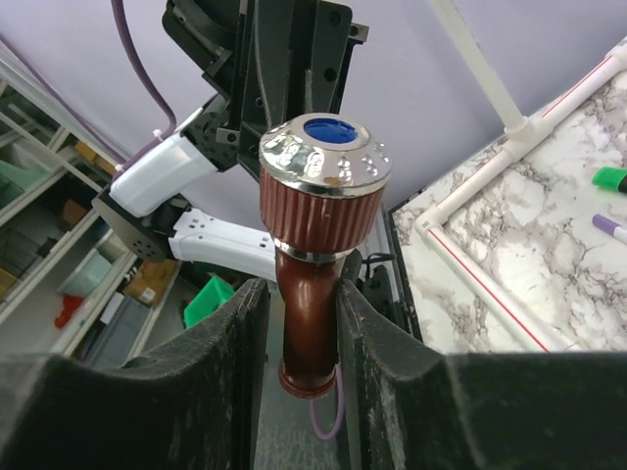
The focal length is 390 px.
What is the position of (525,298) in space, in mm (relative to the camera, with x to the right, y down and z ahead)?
(232, 67, 422)

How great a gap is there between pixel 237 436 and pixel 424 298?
0.47 meters

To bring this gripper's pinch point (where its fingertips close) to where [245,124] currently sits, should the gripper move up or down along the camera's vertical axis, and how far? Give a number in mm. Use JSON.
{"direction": "up", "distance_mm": 90}

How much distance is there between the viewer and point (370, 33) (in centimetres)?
61.3

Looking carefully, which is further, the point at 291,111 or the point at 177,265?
the point at 177,265

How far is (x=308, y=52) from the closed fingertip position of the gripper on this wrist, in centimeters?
14.6

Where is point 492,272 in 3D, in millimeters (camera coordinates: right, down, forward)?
(220, 44, 478)

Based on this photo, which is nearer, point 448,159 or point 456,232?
point 456,232

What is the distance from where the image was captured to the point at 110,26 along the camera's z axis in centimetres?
59.5

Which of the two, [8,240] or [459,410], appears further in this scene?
[8,240]

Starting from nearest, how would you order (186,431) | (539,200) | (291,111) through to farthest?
(186,431) < (291,111) < (539,200)

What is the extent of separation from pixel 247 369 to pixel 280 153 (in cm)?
6.6

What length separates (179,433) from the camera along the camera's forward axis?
0.06m

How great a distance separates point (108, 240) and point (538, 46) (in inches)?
105.26

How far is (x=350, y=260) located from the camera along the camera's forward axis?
51.8cm

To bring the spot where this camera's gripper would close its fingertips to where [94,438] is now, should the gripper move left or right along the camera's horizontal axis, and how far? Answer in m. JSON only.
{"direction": "left", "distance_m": 0.021}

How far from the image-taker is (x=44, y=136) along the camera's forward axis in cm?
248.5

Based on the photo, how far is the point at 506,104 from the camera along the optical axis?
52.6 centimetres

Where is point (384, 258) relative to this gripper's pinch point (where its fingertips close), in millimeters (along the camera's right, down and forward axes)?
(120, 14, 498)

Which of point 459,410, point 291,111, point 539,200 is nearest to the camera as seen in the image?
point 459,410

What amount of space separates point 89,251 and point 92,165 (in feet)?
1.91

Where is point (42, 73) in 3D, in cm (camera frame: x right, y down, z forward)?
(-46.2, -27.7, 64.0)

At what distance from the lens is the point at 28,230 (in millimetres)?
2423

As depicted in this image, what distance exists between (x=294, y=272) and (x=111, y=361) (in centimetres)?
240.8

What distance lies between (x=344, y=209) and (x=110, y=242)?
2.87m

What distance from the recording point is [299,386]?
0.412 feet

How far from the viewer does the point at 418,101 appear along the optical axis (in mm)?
673
